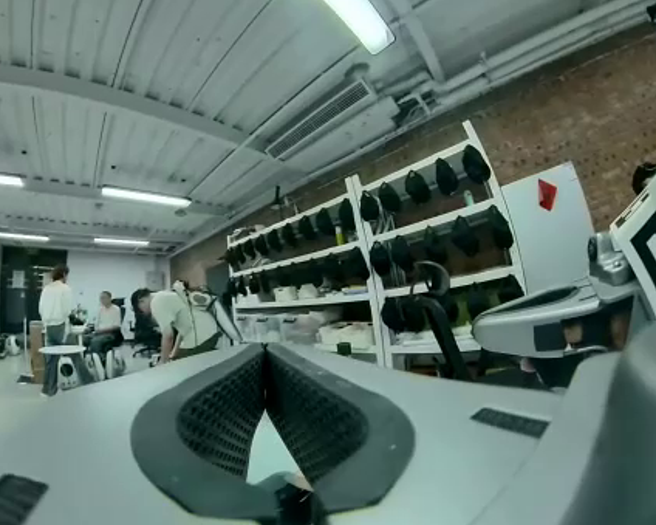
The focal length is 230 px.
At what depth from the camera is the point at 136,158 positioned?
2193 mm

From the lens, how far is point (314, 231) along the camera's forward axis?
2374 mm

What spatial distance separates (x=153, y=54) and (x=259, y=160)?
2.087 metres

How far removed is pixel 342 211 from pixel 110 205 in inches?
165.85

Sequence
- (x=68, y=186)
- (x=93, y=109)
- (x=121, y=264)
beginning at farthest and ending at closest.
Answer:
(x=121, y=264)
(x=68, y=186)
(x=93, y=109)

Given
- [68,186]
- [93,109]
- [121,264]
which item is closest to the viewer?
[93,109]

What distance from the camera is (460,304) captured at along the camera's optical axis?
174.1 centimetres

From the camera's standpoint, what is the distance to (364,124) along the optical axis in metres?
2.308

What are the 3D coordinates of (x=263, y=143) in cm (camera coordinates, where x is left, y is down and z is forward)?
(75.8, -151.0, 263.9)

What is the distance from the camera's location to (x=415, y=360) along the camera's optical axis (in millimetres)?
2447

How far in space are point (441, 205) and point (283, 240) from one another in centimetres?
173.5

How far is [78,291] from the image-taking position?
3.429 meters

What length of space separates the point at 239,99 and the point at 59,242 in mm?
5531

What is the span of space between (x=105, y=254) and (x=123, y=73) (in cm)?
489.4

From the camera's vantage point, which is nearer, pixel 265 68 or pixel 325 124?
pixel 265 68

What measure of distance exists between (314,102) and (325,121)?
0.306 metres

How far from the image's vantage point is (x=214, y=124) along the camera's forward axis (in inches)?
79.60

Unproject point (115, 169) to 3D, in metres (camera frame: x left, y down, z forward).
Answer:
(2.892, -1.261, 2.206)

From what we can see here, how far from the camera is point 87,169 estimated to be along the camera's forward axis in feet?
6.436

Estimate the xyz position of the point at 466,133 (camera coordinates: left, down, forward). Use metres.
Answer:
(-1.503, -1.254, 2.175)

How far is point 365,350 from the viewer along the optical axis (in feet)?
6.725

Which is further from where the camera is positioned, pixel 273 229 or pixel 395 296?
pixel 273 229

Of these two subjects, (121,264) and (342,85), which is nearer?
(342,85)
